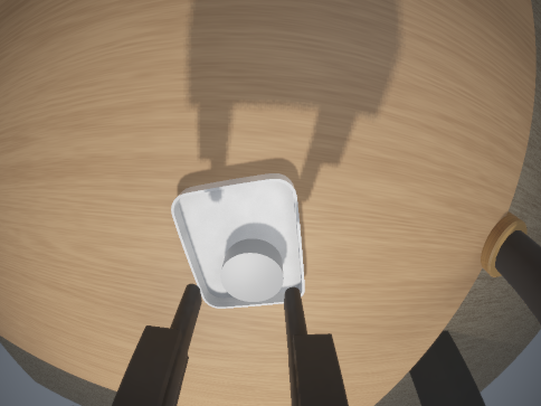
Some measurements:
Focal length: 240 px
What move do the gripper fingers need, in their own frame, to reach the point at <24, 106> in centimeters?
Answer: 25 cm to the left / 17 cm up / 7 cm forward
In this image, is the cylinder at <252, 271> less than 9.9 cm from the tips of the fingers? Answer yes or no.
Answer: Yes
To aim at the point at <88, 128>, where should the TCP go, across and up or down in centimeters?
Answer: 15 cm to the left / 12 cm up
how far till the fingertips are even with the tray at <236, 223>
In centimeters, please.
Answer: ~7 cm
